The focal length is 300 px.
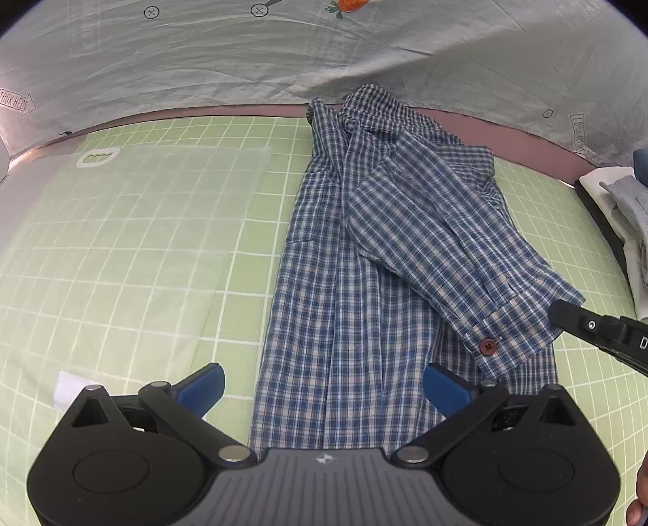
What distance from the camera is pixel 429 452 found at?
0.06 meters

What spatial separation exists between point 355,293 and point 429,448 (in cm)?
19.0

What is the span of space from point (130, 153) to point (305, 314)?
40.3 centimetres

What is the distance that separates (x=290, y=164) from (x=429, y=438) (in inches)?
15.13

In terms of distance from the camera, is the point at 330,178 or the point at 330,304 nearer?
the point at 330,304

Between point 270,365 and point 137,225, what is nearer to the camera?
point 270,365

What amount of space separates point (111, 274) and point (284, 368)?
214mm

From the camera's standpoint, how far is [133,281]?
0.862 feet

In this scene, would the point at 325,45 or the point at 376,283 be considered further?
the point at 325,45

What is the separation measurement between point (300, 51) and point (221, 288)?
1.319 feet

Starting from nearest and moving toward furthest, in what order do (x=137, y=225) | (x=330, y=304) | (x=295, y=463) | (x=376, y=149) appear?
1. (x=295, y=463)
2. (x=330, y=304)
3. (x=137, y=225)
4. (x=376, y=149)

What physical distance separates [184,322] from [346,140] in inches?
11.24

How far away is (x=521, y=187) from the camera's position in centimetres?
44.0

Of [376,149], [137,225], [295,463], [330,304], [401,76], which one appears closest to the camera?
[295,463]

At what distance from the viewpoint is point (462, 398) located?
0.320ft

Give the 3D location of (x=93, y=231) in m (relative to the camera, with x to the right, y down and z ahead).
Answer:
(-0.286, -0.080, 0.292)

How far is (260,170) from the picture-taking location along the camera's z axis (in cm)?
36.4

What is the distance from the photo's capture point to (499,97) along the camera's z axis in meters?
0.40

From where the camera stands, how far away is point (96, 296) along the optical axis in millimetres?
249

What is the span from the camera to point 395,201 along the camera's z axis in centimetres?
24.6

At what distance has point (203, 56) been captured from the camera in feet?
1.20

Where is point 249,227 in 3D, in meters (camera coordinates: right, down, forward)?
(-0.078, -0.072, 0.310)

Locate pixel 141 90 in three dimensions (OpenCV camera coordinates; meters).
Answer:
(-0.343, -0.389, 0.396)
